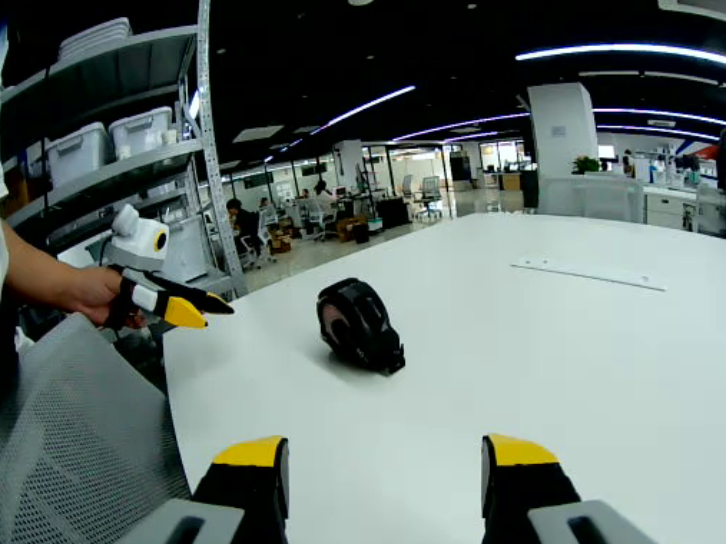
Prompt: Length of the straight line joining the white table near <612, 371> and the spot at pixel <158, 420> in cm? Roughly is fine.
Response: 48

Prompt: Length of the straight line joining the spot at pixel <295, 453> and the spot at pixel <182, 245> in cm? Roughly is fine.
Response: 116

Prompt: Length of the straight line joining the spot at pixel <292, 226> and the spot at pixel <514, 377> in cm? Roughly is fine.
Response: 547

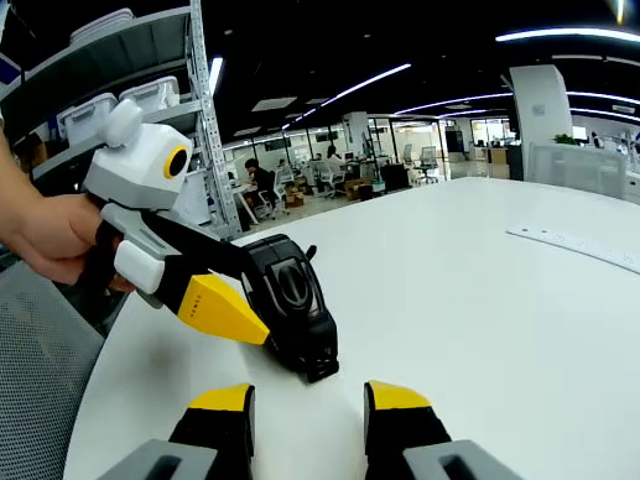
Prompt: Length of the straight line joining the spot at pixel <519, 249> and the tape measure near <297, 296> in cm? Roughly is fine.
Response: 30

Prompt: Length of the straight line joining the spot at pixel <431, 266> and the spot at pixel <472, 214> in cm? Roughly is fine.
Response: 24

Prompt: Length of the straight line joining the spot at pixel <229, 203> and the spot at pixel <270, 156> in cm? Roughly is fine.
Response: 478

